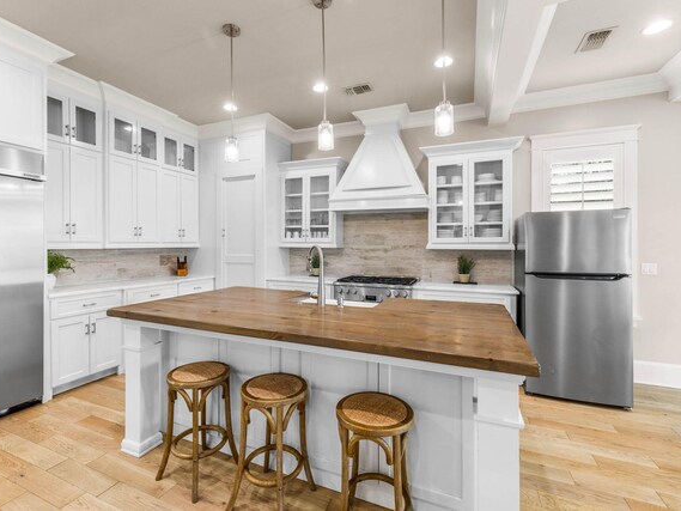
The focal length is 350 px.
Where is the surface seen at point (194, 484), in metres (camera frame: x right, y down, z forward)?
(-0.76, 1.19, 1.80)

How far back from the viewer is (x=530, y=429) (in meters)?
2.66

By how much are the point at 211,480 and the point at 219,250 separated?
3.19 meters

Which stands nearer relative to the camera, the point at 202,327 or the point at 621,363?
the point at 202,327

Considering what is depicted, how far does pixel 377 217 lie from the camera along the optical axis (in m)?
4.59

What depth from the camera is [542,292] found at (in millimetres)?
3224

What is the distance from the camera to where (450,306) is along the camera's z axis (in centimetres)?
225

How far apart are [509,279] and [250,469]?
10.8 feet

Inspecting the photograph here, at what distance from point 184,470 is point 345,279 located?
2541 millimetres

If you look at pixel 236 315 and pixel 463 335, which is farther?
pixel 236 315

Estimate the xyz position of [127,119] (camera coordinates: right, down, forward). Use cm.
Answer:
(-237, -151, 382)

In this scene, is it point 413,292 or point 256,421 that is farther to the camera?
point 413,292

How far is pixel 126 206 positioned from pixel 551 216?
429 cm

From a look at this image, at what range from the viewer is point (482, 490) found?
1.38 m

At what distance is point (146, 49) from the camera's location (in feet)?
9.41

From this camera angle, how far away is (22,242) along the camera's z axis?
2.66 meters

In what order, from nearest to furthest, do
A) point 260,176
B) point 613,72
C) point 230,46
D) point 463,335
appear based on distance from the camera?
point 463,335, point 230,46, point 613,72, point 260,176

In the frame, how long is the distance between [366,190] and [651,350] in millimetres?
3226

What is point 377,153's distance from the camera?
13.6 feet

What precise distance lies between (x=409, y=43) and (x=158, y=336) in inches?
113

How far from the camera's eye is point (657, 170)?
3481mm

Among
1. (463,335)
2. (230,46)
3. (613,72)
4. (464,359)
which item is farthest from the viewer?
(613,72)

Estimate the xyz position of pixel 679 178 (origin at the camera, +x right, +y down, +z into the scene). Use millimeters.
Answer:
(3149, -715, 3422)
